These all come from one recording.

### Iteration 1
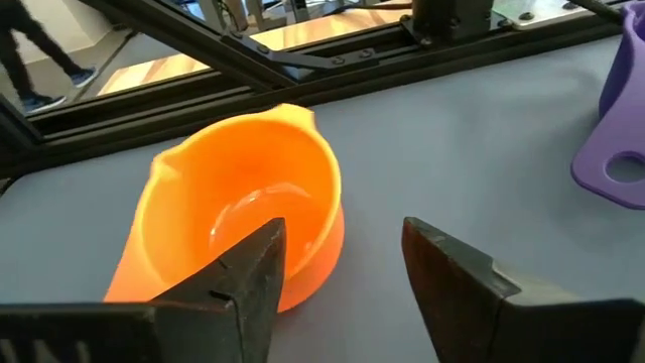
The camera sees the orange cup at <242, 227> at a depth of 6.3 inches.

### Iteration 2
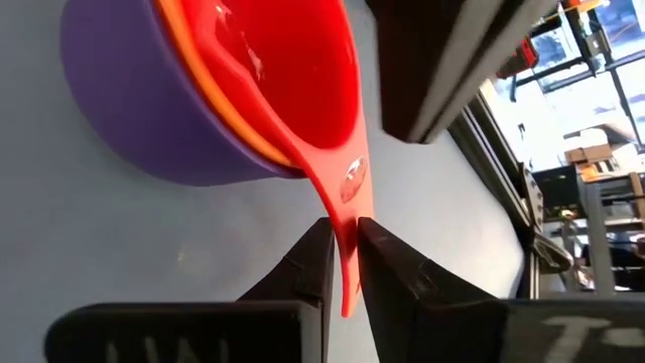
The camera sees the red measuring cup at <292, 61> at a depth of 4.5 inches.

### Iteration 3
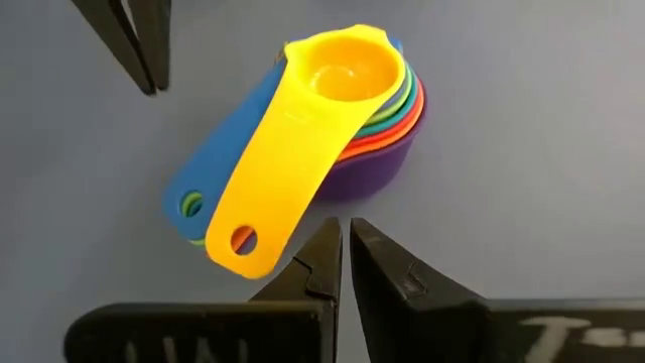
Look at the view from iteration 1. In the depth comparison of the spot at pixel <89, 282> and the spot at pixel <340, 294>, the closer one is the spot at pixel <340, 294>.

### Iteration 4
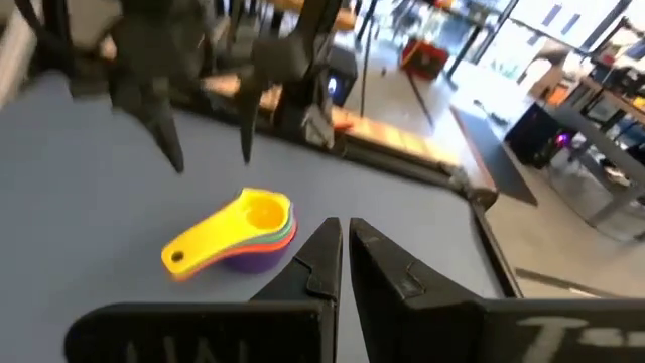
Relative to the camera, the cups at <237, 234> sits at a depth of 12.3 inches.
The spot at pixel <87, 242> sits 12.9 inches from the camera.
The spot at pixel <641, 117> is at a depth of 93.4 inches.
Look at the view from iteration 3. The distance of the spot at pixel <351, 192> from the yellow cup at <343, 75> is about 2.6 inches.
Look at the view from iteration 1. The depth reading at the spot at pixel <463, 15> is 8.6 inches.
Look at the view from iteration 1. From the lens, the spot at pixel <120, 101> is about 11.4 inches away.
